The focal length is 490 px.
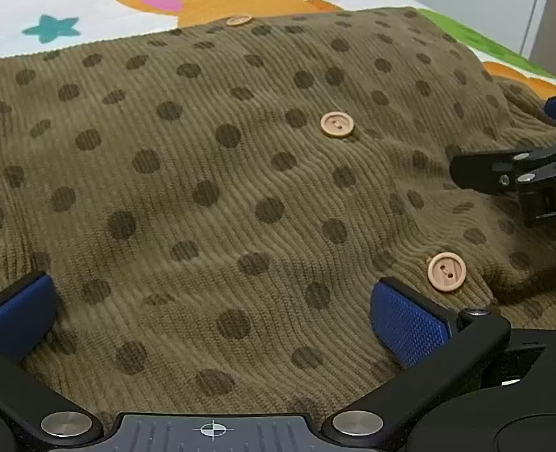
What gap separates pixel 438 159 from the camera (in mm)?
217

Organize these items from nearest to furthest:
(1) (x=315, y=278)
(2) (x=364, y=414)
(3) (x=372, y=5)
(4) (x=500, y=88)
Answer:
(2) (x=364, y=414)
(1) (x=315, y=278)
(4) (x=500, y=88)
(3) (x=372, y=5)

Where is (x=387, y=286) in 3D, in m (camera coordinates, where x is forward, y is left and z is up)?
(0.137, -0.031, -0.017)

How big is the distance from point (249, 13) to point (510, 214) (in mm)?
267

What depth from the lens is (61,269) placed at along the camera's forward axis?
0.146m

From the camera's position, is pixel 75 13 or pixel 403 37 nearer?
pixel 403 37

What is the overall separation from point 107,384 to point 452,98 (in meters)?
0.207

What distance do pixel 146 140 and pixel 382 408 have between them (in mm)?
133

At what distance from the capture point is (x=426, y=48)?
0.262 meters

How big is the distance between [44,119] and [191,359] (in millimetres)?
106

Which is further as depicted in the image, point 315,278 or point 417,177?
point 417,177

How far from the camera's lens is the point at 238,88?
0.644 ft

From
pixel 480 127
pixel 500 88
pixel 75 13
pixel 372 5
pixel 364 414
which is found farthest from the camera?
pixel 372 5

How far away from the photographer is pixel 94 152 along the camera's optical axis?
16.7 cm

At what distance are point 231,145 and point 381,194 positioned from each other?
0.060 meters

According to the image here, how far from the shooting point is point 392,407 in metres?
0.071

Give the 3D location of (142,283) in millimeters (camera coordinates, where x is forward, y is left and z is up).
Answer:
(151, 42, -19)

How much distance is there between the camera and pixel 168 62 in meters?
0.197

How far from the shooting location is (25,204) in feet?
0.495

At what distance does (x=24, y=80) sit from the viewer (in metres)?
0.177

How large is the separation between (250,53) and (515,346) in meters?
0.167

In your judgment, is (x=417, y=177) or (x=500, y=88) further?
(x=500, y=88)

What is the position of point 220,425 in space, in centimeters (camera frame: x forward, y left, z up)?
(6.5, 0.7, -2.8)
